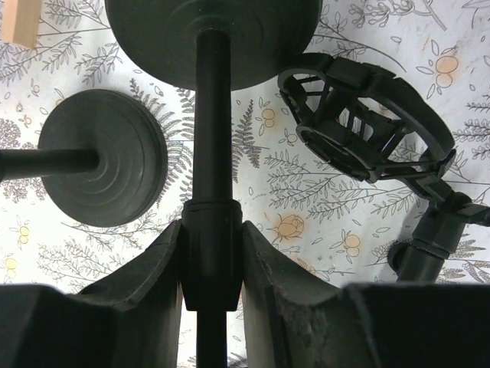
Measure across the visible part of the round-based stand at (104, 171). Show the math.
Real span ≈ 10.6 cm
Edge pixels: (95, 90), (111, 226)
Apparent span = √((111 - 95)² + (226 - 90)²) = 137 px
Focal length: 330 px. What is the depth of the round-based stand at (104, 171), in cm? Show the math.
Distance = focal length × real span / apparent span = 330 × 10.6 / 137 = 25.5 cm
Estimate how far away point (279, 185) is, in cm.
24.3
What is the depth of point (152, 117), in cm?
25.4
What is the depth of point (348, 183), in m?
0.23
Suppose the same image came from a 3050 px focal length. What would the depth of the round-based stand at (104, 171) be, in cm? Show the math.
Distance = focal length × real span / apparent span = 3050 × 10.6 / 137 = 236.0 cm
